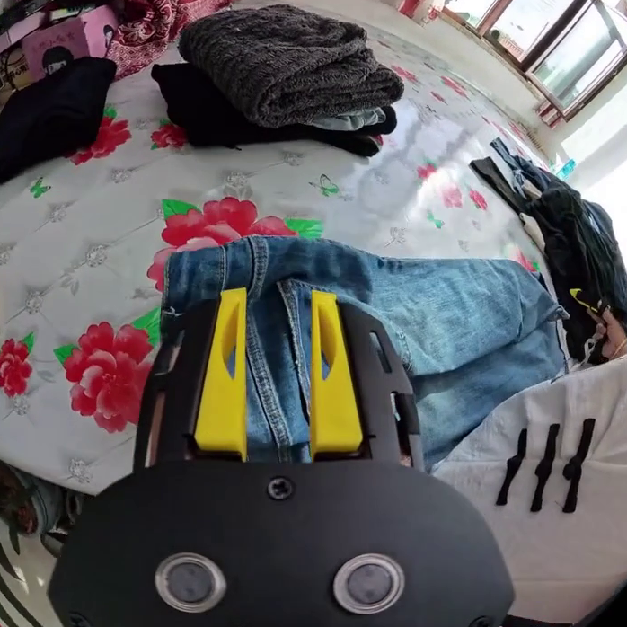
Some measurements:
Give me the range from the camera to the spot at <443, 197>. Reply in plain English. Answer: About 48.7 cm from the camera.
Depth estimate for the spot at <456, 173>, please. Reply in plain English. Answer: 54.4 cm.
Along the viewing direction, how far away is the spot at <157, 119>? Reply in plain English. Answer: Looks like 30.6 cm.
What is the distance between the camera and the spot at <387, 157>? Reply in plain English. Answer: I'd estimate 45.9 cm.
Is the spot at <115, 456> less than 10 cm out from the lens? Reply YES or NO. Answer: NO.
